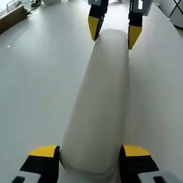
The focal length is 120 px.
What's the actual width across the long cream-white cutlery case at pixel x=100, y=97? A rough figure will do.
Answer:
5cm
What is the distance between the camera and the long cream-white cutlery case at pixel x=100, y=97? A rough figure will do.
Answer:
12cm
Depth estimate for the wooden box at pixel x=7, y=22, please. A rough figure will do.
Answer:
47cm
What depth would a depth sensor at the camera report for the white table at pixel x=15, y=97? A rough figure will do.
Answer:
19cm
